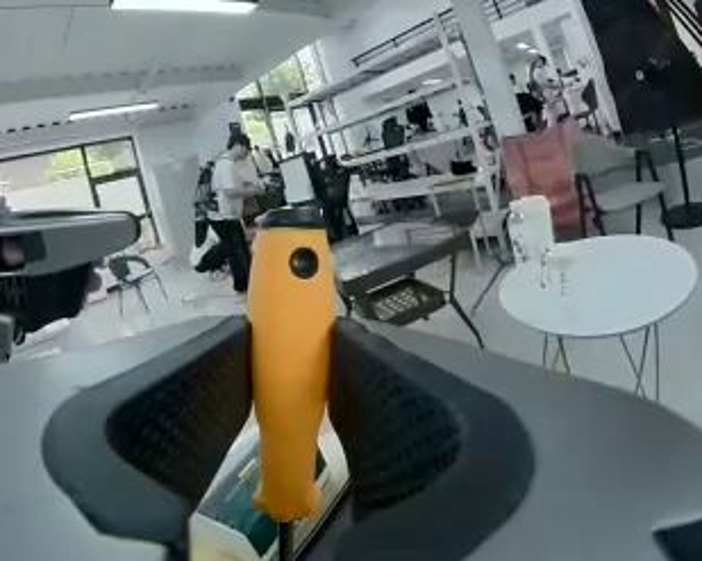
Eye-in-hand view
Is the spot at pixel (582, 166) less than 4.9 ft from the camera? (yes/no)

no

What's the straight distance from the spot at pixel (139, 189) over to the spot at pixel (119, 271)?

5.6 ft

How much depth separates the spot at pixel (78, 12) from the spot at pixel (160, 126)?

9.5 ft

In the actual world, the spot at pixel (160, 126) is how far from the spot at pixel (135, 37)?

7.5 ft

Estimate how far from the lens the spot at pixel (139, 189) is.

15.8 ft

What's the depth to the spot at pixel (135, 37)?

8.0 ft

